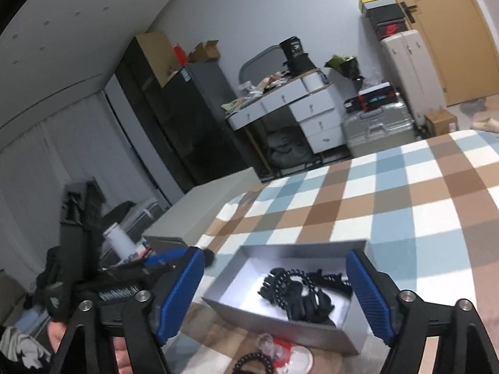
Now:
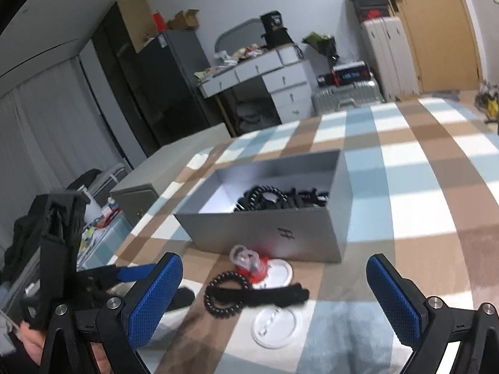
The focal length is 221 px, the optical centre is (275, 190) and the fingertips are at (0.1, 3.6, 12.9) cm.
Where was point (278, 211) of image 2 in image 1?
[297, 323]
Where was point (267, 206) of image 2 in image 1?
[293, 290]
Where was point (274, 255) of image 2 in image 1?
[297, 342]
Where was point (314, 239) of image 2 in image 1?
[332, 342]
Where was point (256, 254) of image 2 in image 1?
[279, 346]
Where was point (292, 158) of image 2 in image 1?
[315, 245]
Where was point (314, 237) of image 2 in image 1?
[332, 341]
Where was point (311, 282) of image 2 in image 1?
[329, 372]
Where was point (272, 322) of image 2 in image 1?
out of view
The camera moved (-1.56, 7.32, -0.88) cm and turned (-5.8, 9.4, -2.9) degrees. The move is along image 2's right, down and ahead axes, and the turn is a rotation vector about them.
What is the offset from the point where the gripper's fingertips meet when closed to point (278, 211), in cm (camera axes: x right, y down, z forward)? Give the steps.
Same point in image 1: (297, 323)
Lens distortion: too large to triangulate
Depth by eye ≈ 17.1 cm
Right of the camera = (x - centre x) · depth / focal length = (278 - 275) · 17.1 / 221 = 0.2 cm
Down from the camera = (y - centre y) · depth / focal length = (211 - 190) · 17.1 / 221 = 1.6 cm
Offset = (right, down, depth) - fingertips = (0.2, 1.6, 17.1) - (0.1, 3.6, 12.9) = (0.1, -2.0, 4.2) cm
Would the fingertips close on that exact spot? no
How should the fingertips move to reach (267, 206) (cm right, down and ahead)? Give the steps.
Same point in image 1: (293, 290)
Lens distortion: too large to triangulate
Depth by eye ≈ 26.6 cm
Right of the camera = (x - centre x) · depth / focal length = (267 - 275) · 26.6 / 221 = -1.0 cm
Down from the camera = (y - centre y) · depth / focal length = (206 - 190) · 26.6 / 221 = 1.9 cm
Offset = (right, down, depth) - fingertips = (-1.0, 1.9, 26.6) - (0.1, 3.6, 12.9) = (-1.1, -1.7, 13.7) cm
Would the fingertips close on that exact spot? no
